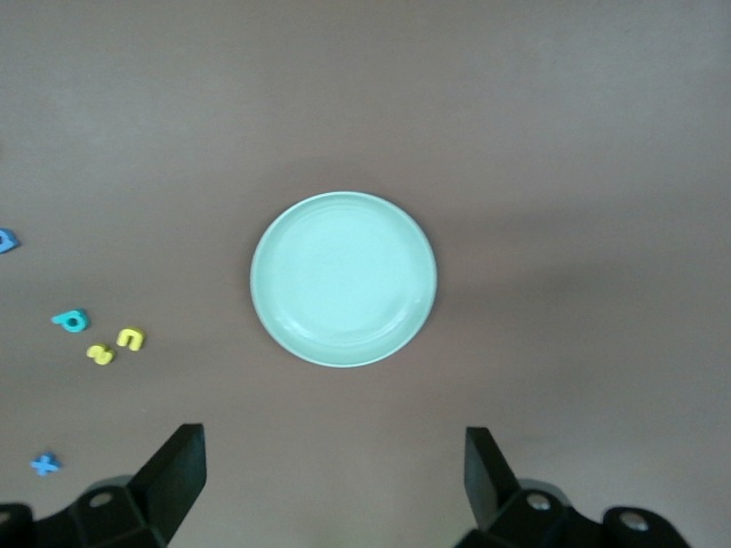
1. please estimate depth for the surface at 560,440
57.9 cm
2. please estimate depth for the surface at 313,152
46.5 cm
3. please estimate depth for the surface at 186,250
48.6 cm
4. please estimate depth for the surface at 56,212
46.7 cm
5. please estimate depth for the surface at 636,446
58.9 cm
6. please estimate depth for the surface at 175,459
12.6 cm
